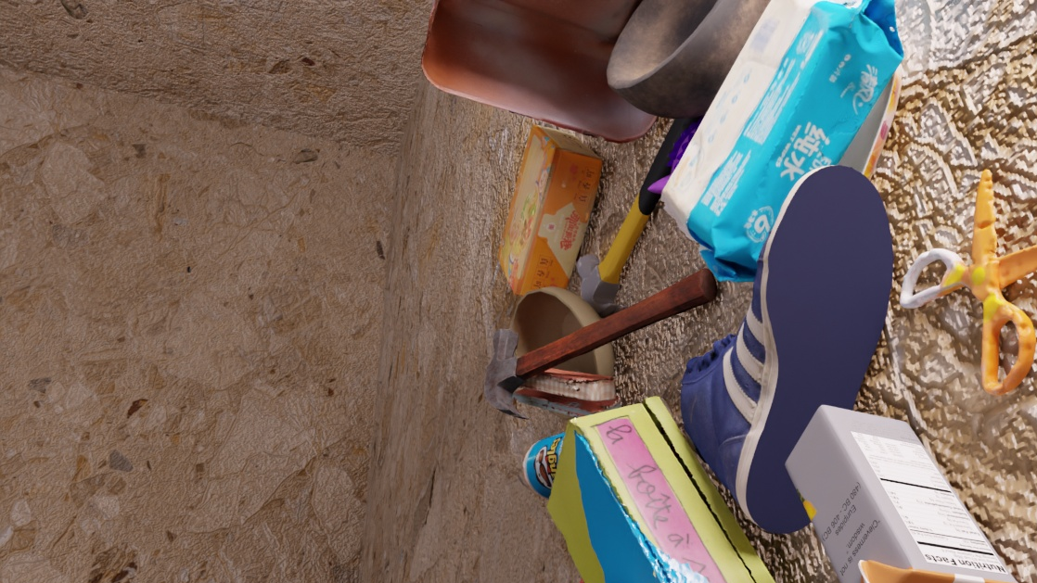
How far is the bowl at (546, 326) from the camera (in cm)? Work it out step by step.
Opposite edges: (564, 288), (565, 415)
Real span parallel to the image plane ≈ 14.2 cm
Apparent span = √((565 - 564)² + (415 - 288)²) = 127 px
Focal length ≈ 850 px
Distance = focal length × real span / apparent span = 850 × 14.2 / 127 = 95.0 cm
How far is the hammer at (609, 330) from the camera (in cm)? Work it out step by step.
Opposite edges: (489, 403), (704, 269)
Real span parallel to the image plane ≈ 24.8 cm
Apparent span = √((704 - 489)² + (403 - 269)²) = 253 px
Distance = focal length × real span / apparent span = 850 × 24.8 / 253 = 83.3 cm
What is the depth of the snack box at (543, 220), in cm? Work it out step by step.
Opposite edges: (563, 132), (523, 295)
Real span parallel to the image plane ≈ 21.9 cm
Apparent span = √((563 - 523)² + (295 - 132)²) = 168 px
Distance = focal length × real span / apparent span = 850 × 21.9 / 168 = 110.8 cm
